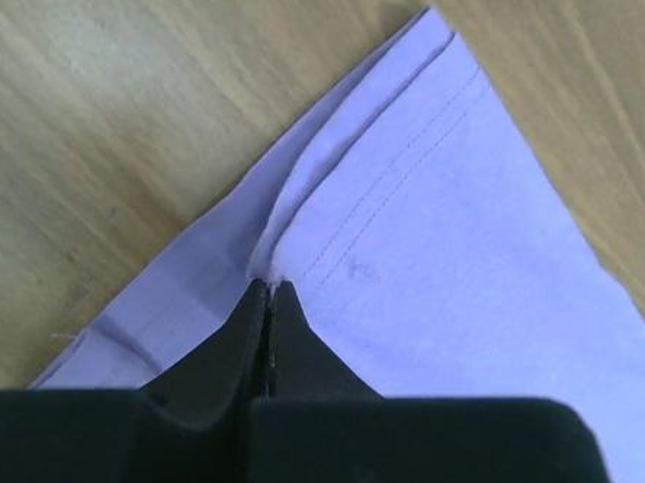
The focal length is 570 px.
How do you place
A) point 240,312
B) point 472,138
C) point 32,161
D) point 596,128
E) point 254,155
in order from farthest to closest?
point 596,128, point 472,138, point 254,155, point 32,161, point 240,312

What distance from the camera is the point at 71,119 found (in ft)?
0.508

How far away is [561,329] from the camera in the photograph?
0.737ft

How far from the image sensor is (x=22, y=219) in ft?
0.508

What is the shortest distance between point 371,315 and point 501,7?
0.116 meters

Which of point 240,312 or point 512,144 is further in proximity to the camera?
point 512,144

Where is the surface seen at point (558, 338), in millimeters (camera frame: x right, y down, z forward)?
(91, 38, 225)

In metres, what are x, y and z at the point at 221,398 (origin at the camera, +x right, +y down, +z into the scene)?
(-0.014, 0.021, 0.077)

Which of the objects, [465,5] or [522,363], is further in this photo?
[522,363]

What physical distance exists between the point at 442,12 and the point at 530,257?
9.3 cm

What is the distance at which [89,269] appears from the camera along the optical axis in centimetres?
16.3

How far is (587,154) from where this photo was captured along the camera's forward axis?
0.724 ft

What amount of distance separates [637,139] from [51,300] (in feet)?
0.726

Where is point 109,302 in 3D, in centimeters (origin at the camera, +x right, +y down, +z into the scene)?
(-6.3, 1.8, 16.7)

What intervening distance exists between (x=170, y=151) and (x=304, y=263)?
54 millimetres

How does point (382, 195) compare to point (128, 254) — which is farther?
point (382, 195)

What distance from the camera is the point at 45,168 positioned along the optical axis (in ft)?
0.507

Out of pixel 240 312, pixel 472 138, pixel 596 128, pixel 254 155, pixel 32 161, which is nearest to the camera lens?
pixel 240 312

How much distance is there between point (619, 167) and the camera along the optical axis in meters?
0.227

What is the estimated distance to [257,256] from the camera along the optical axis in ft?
0.579

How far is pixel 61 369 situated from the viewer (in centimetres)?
16.2

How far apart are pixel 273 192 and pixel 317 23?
0.178 feet

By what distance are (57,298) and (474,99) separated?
0.483ft
